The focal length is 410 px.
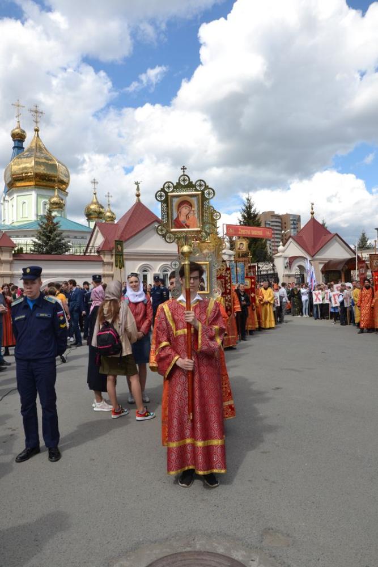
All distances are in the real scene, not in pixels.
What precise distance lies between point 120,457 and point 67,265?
23.6 meters

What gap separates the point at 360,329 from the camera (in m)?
14.1

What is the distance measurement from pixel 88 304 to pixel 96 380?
22.0ft

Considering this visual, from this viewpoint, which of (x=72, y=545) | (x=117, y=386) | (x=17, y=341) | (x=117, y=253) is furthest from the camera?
(x=117, y=253)

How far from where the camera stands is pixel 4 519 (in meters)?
3.11

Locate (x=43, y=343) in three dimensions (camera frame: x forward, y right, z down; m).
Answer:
(4.14, -1.46, 0.60)

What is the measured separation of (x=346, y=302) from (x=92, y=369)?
13080 millimetres

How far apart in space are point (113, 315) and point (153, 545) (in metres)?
2.78

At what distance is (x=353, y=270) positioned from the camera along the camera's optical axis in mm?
26047

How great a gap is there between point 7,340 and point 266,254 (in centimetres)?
3946

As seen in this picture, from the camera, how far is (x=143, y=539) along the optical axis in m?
2.77

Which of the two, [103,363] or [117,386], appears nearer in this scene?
[103,363]

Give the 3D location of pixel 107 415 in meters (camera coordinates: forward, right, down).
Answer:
(5.56, -1.09, 1.78)

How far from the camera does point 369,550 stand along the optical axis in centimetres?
256

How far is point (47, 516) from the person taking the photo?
3.10m

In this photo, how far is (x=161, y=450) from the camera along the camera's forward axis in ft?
14.0

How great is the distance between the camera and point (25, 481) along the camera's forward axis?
12.2ft

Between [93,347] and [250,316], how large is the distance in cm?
1023

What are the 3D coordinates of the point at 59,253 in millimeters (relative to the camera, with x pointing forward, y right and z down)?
(33500, -10539, -2416)

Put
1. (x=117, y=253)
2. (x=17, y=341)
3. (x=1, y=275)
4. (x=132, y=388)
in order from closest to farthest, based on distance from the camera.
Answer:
(x=17, y=341) → (x=132, y=388) → (x=1, y=275) → (x=117, y=253)

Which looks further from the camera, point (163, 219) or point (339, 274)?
point (339, 274)

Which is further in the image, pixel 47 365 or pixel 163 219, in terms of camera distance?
pixel 163 219

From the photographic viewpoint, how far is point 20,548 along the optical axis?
2736 mm
